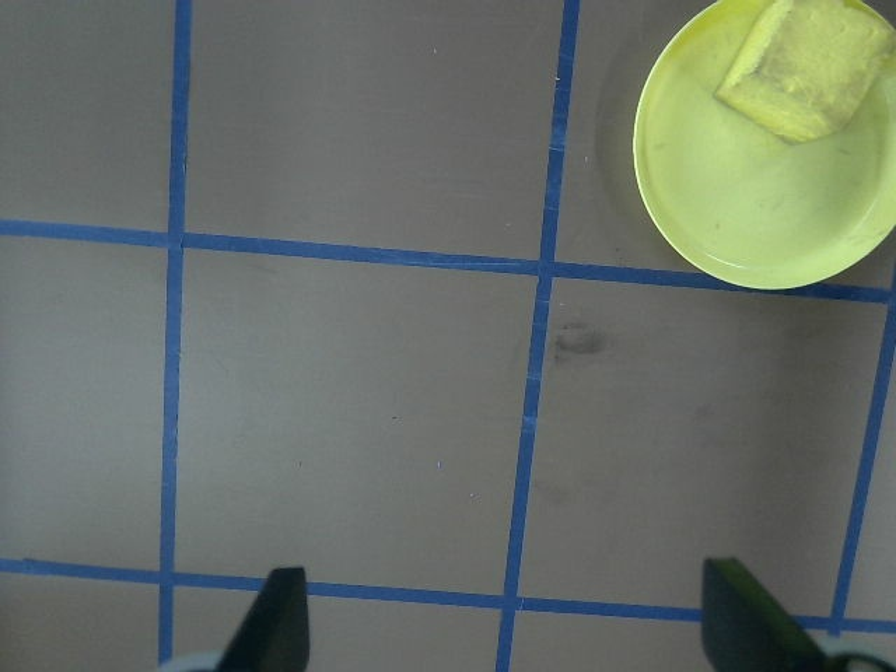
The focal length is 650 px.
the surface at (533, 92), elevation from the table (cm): 0.0
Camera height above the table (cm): 43.1
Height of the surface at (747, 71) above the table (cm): 1.9
